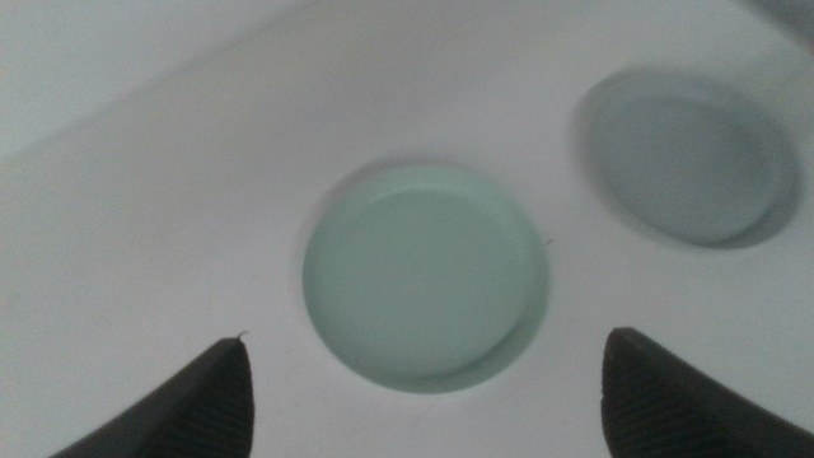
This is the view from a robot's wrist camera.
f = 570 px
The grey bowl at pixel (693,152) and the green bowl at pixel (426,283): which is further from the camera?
the grey bowl

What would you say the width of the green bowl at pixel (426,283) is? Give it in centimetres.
18.9 centimeters

